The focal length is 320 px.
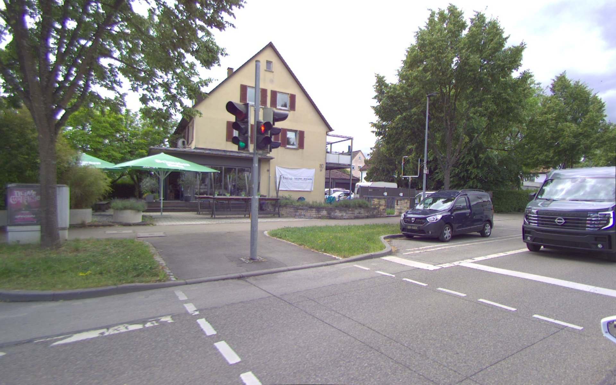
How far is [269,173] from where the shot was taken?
76.8 feet

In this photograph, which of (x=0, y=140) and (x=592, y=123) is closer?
(x=0, y=140)

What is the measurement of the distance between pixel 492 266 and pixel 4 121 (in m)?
14.1

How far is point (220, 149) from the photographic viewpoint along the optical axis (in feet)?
70.9

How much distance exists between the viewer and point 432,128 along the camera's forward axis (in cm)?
1741

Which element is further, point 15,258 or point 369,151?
point 369,151

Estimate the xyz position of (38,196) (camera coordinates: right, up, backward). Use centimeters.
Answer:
(-667, -5, -775)

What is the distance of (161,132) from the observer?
989 inches

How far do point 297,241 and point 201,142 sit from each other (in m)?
14.5

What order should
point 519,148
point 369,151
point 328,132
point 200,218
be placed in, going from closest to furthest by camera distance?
point 200,218, point 328,132, point 519,148, point 369,151

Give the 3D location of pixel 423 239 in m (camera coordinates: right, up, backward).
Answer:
(3.89, -1.47, -10.82)

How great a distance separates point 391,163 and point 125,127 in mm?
28636

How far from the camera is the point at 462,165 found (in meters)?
30.4

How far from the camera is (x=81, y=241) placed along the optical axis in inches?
309

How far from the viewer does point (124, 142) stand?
22.2 m

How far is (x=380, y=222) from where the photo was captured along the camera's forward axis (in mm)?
14185

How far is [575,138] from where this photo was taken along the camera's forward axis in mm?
26448

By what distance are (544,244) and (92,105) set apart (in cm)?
1467

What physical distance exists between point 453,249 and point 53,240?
9881 millimetres

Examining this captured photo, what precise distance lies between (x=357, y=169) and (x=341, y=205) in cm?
6049

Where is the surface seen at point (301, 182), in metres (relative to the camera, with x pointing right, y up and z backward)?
(-0.68, 0.91, -24.59)

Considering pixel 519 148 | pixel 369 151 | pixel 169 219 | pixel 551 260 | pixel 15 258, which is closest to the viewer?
pixel 15 258
